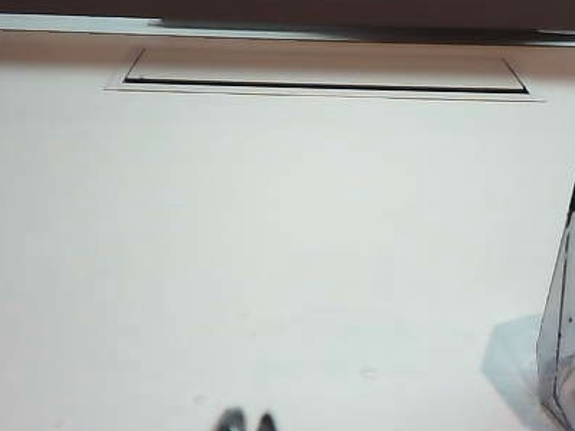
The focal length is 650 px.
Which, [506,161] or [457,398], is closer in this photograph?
[457,398]

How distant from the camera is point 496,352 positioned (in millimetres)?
318

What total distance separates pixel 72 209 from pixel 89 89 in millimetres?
195

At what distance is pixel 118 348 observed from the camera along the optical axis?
1.054 feet

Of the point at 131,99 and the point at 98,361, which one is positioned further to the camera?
the point at 131,99

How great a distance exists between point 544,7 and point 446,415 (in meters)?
0.524

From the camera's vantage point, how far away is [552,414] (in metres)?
0.282

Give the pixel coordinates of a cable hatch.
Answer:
[325, 72]

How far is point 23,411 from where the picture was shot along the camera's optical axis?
0.290 meters

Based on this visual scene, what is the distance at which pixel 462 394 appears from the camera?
29.7cm

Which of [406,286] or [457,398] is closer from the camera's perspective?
[457,398]

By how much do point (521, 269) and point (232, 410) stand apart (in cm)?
18.6

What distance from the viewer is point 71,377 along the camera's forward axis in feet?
1.005

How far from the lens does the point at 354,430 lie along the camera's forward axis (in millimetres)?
281

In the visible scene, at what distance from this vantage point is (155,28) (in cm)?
72.5

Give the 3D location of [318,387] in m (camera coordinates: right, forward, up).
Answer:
(0.014, 0.300, -0.077)

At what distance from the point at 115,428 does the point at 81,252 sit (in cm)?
13.2

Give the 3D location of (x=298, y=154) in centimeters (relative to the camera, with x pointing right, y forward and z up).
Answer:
(0.8, 48.6, 4.6)
